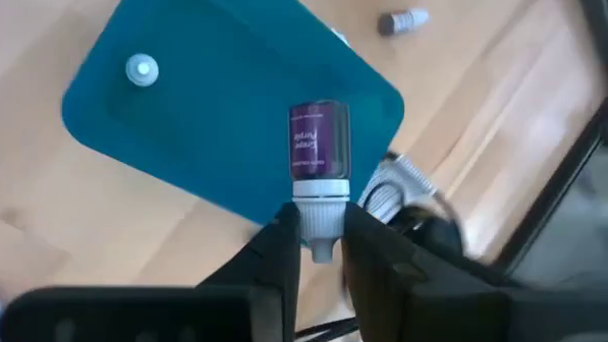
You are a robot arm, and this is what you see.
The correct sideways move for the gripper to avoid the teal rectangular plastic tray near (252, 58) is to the right.
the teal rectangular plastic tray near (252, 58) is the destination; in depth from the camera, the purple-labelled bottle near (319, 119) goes farther
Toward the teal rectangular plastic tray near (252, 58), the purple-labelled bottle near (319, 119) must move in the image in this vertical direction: up.
